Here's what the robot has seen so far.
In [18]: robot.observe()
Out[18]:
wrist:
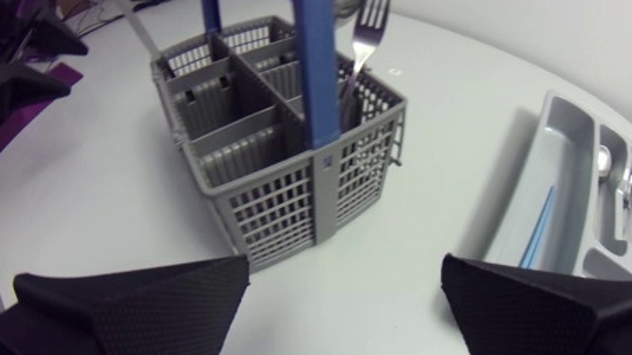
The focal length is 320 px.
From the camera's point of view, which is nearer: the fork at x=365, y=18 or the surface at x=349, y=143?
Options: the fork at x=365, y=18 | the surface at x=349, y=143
the surface at x=349, y=143
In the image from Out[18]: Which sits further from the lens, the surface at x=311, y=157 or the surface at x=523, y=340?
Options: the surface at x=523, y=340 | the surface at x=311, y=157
the surface at x=311, y=157
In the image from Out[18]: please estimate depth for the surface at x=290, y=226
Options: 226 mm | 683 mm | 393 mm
226 mm
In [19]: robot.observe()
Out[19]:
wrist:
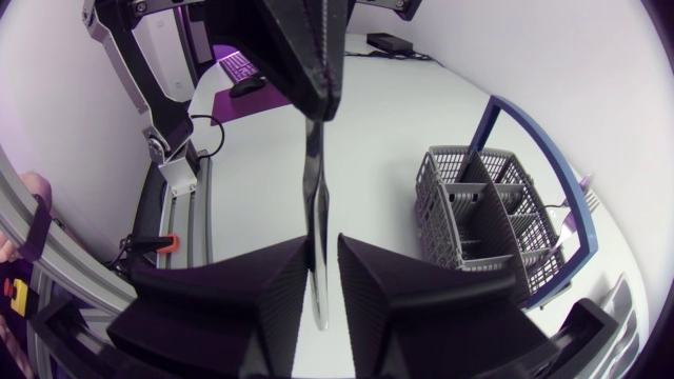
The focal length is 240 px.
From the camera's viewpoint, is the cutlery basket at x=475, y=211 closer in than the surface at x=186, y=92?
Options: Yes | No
Yes
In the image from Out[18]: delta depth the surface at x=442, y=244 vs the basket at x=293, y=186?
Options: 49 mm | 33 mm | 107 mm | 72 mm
72 mm
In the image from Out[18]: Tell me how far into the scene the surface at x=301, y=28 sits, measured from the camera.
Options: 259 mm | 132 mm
132 mm
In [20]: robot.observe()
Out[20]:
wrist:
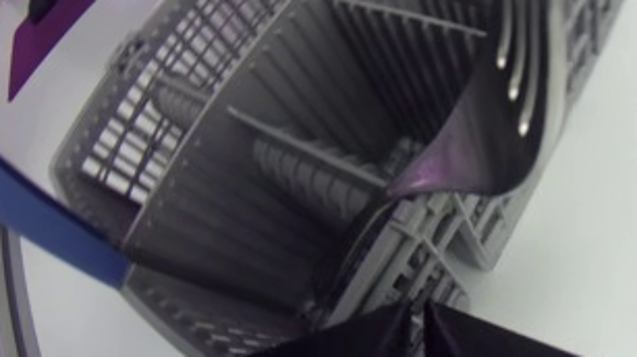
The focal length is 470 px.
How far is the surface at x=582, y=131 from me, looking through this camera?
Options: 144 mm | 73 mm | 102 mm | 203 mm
203 mm
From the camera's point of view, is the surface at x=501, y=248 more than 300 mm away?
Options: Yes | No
No
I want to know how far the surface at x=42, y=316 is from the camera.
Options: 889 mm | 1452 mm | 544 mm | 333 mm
333 mm
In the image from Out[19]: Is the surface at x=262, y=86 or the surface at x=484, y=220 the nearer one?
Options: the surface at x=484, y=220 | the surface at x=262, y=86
the surface at x=484, y=220
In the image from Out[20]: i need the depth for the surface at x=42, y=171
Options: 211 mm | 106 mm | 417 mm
417 mm
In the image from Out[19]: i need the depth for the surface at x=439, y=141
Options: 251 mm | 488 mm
488 mm
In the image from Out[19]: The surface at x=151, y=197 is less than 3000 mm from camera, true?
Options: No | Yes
Yes
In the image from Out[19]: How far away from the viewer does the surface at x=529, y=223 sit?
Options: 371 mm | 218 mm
218 mm
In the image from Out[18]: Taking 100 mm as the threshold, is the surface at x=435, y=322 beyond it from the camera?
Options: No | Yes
Yes
